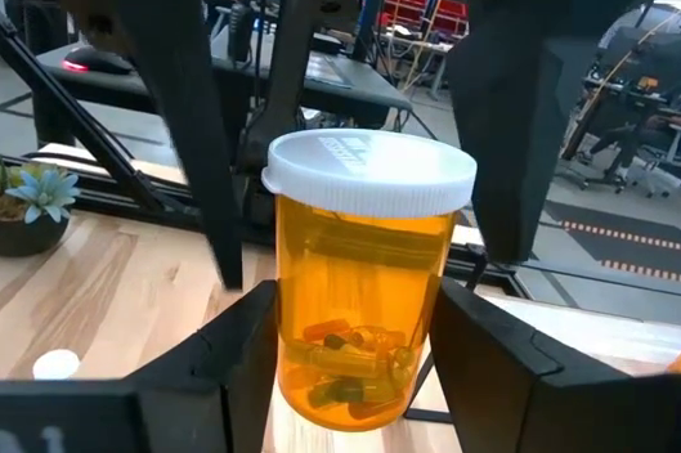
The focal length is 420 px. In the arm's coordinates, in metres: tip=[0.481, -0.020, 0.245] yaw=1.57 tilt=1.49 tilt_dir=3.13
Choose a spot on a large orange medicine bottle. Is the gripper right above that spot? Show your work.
Large orange medicine bottle: at (366, 290)
Spot straight below the gripper: (350, 297)
Offset right in the picture ≈ -0.002 m
Offset up in the picture ≈ -0.018 m
Picture right, in the arm's axes = (cos(yaw), sin(yaw)) = (cos(1.57), sin(1.57)) = (0.001, 1.000)
Picture up, in the arm's axes = (-sin(yaw), cos(yaw)) = (-1.000, 0.001)
Move = offset right × picture right + offset up × picture up = -0.002 × (0.001, 1.000) + (-0.018) × (-1.000, 0.001) = (0.018, -0.002) m
New position = tip + move = (0.481, -0.020) + (0.018, -0.002) = (0.499, -0.022) m
Distance to move = √(0.018² + (-0.002)²) = 0.018 m
Lined up (within 0.02 m)? 0.018 < 0.02, so yes
